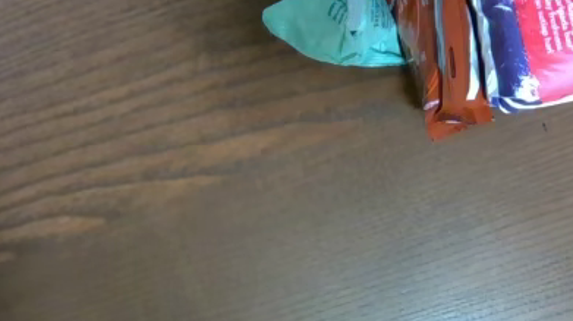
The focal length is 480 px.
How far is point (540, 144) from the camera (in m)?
0.263
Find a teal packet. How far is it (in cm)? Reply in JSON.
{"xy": [330, 18], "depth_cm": 22.4}
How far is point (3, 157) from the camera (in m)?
0.278
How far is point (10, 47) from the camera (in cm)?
27.4
